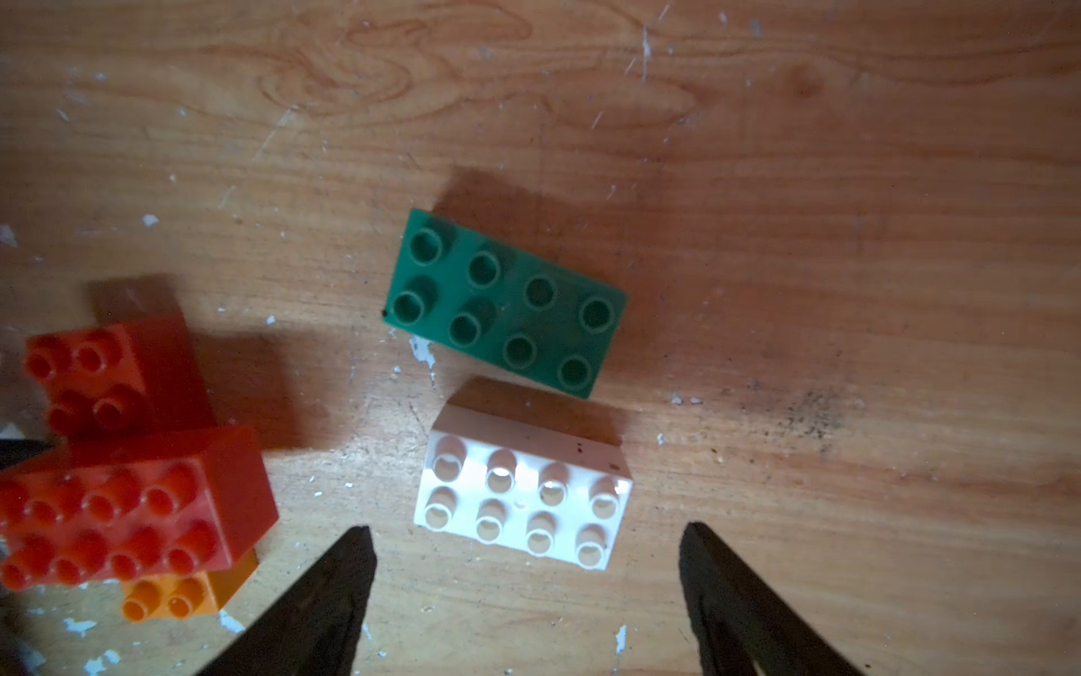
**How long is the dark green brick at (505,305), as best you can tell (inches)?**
2.5

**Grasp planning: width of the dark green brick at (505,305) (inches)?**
1.2

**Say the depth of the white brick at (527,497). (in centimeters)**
11.9

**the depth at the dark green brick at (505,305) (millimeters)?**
106

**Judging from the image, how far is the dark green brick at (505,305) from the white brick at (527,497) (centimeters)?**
5.8

